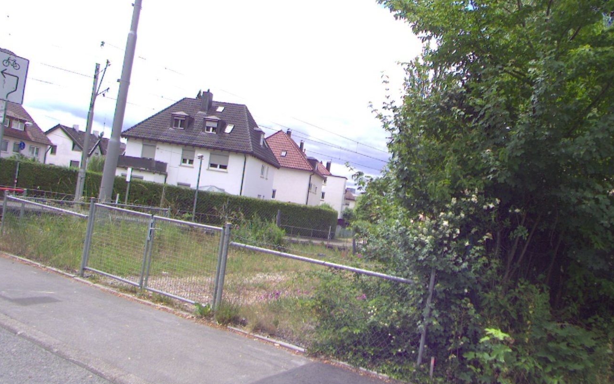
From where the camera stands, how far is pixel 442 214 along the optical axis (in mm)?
4371

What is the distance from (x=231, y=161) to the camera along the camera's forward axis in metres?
41.1

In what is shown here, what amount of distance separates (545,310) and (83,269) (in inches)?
258

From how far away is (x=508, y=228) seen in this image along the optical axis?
14.8 ft

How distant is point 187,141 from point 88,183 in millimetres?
15493

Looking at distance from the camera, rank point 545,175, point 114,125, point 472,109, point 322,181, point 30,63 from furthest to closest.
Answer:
point 322,181, point 114,125, point 30,63, point 472,109, point 545,175

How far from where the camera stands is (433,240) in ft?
13.4

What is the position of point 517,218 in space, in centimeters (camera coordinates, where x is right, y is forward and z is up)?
(208, 450, -25)

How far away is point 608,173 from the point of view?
429 centimetres

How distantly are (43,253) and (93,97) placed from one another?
1661cm

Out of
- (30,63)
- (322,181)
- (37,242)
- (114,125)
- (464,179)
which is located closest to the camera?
(464,179)

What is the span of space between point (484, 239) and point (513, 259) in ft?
1.19

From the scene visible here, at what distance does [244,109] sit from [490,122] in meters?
42.0

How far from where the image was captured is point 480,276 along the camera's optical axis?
14.2ft

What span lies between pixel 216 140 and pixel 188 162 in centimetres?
312

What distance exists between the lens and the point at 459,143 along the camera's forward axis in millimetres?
4517

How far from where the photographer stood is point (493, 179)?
158 inches

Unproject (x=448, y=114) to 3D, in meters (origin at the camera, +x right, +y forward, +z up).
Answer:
(1.56, 5.10, 0.82)

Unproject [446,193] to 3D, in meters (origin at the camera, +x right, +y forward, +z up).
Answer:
(1.36, 4.48, -0.02)

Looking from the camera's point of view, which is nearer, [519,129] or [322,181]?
[519,129]

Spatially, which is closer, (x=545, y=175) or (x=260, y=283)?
(x=545, y=175)

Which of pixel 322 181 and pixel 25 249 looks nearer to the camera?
pixel 25 249

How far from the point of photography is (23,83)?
6.84 m
